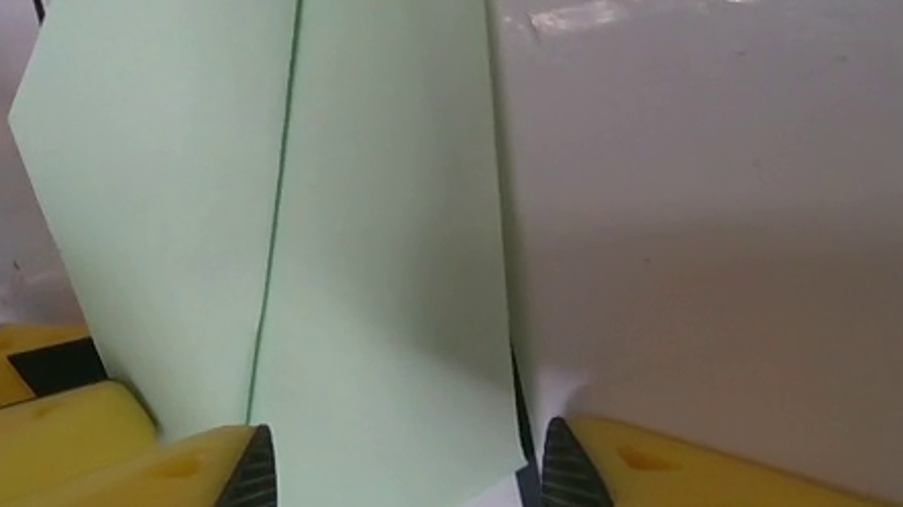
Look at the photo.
**Question:** To get the tool pointing straight at the paper located at [292, 76], which way do I go and by how much, in millimeters?
**Answer:** Shift it 16 mm left and 35 mm up.

**Question:** How far in front of the end effector tip, along its axis, is the paper located at [292, 76], in millimeters?
**Answer:** I'd say 34 mm.

